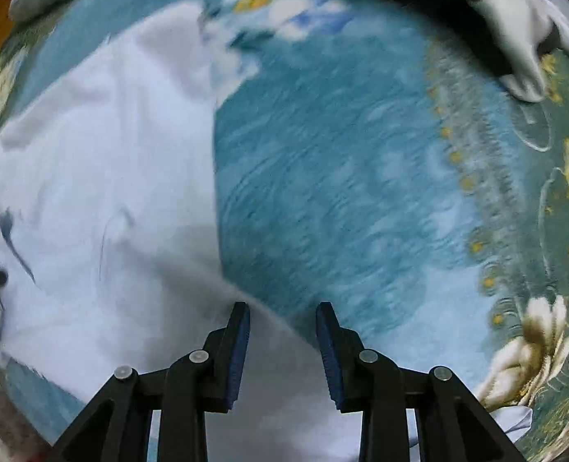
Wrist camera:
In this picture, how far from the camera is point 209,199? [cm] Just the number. 12.4
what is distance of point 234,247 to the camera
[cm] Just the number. 12.3
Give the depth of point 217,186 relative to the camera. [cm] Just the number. 12.4
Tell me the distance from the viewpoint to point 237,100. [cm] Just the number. 12.7
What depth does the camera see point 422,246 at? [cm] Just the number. 11.7
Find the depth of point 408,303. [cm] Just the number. 11.6
